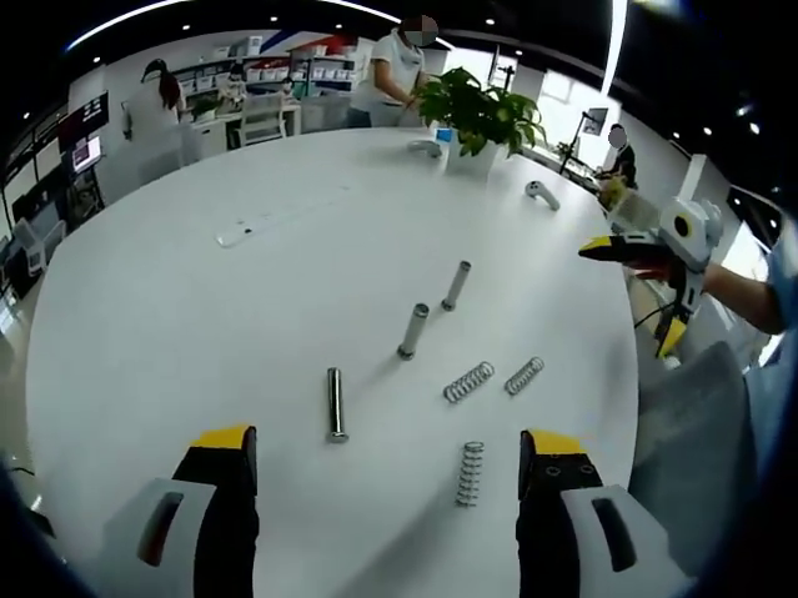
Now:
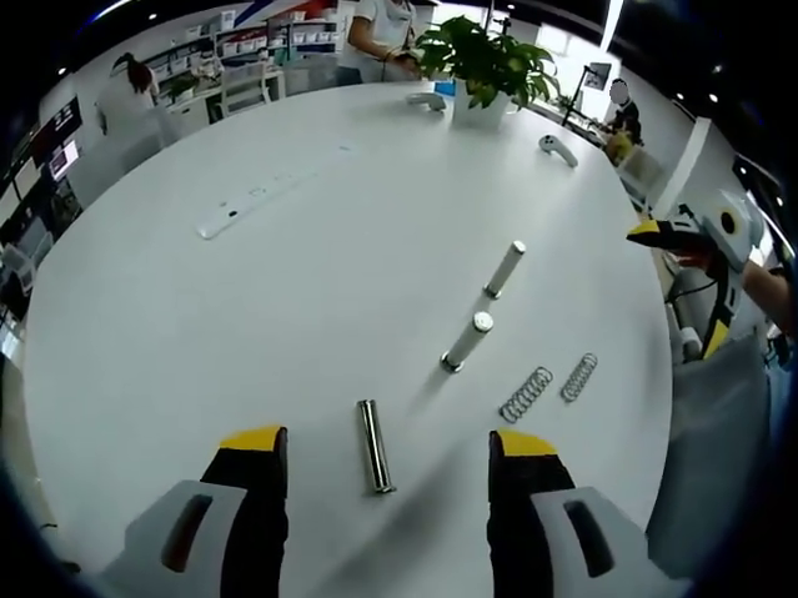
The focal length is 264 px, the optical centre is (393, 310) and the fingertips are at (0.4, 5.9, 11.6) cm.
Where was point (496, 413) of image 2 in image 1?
[441, 394]
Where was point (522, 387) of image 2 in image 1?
[466, 375]
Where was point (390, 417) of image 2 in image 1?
[349, 385]
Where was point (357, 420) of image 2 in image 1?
[326, 381]
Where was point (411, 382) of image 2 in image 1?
[369, 362]
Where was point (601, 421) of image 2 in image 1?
[546, 415]
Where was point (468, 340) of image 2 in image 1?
[413, 326]
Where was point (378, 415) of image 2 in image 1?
[341, 379]
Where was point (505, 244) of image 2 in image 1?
[458, 261]
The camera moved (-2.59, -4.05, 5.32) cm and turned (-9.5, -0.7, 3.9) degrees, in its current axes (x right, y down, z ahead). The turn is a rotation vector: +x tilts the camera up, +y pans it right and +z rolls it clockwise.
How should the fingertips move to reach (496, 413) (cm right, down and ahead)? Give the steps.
Same point in image 1: (441, 394)
Lens distortion: too large to triangulate
Depth by eye ≈ 16.5 cm
Right of the camera ≈ 7.2 cm
Down from the camera ≈ 7.3 cm
From the fingertips = (right, down, depth) − fingertips = (7.2, 7.3, 16.5) − (0.4, 5.9, 11.6) = (6.8, 1.4, 4.9) cm
Would the fingertips close on that exact spot? no
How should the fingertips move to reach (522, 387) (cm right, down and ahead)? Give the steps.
Same point in image 1: (466, 375)
Lens distortion: too large to triangulate
Depth by eye ≈ 17.0 cm
Right of the camera ≈ 9.4 cm
Down from the camera ≈ 5.6 cm
From the fingertips = (right, down, depth) − fingertips = (9.4, 5.6, 17.0) − (0.4, 5.9, 11.6) = (9.0, -0.3, 5.4) cm
Would the fingertips close on that exact spot? no
